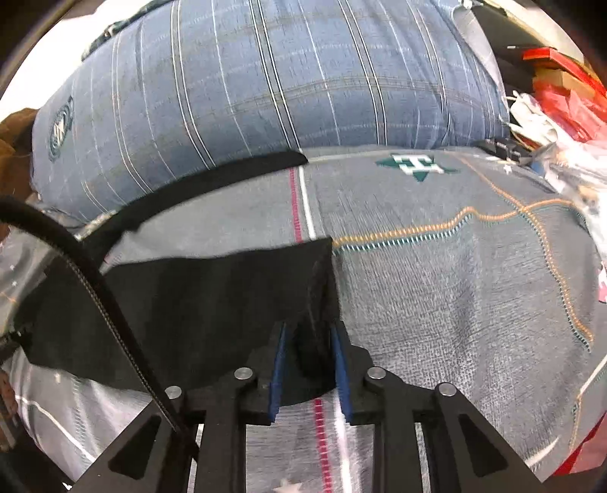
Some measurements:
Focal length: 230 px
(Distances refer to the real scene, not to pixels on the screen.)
### Can you measure the spot at pixel x=434, y=327 to the spot at pixel x=342, y=86?
Approx. 14.5 inches.

### How far is it from the spot at pixel x=146, y=138 over to the spot at pixel x=458, y=211?
Approx. 19.6 inches.

### Depth ordering question: the spot at pixel x=434, y=327 in front of the spot at pixel x=248, y=80 relative to the camera?
Yes.

### The spot at pixel x=426, y=310 is how far from the camera?
Approx. 5.3 inches.

### Of the spot at pixel x=458, y=211 and the spot at pixel x=236, y=142, which sits deeper in the scene?
The spot at pixel x=236, y=142.

### distance from camera to the spot at pixel x=146, y=138?
Approx. 12.4 inches.

